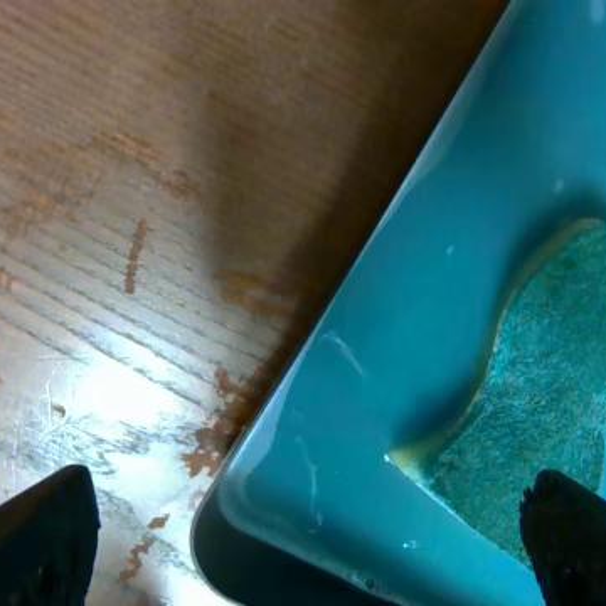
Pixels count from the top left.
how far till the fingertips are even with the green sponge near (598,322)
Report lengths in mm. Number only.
98
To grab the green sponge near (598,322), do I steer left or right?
right
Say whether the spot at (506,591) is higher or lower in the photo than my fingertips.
lower
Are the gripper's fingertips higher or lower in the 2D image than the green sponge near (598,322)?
lower
